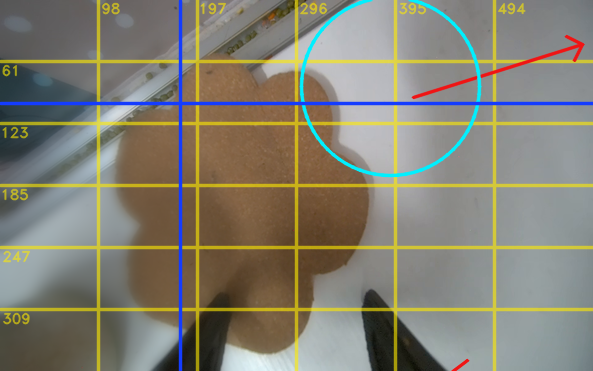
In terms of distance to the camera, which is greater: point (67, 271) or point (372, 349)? Point (67, 271) is further away.
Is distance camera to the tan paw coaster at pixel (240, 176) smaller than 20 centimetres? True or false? true
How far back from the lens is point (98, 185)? Roughly 10.7 centimetres.
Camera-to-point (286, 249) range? It's 9.5 centimetres away.
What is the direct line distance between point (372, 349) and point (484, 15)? 14.0 centimetres
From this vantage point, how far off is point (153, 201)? Looks like 9.8 centimetres.
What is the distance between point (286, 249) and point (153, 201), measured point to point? That's roughly 6.6 centimetres.
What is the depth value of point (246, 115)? 9.3 centimetres, roughly.
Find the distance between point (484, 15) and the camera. Around 9.0 centimetres.
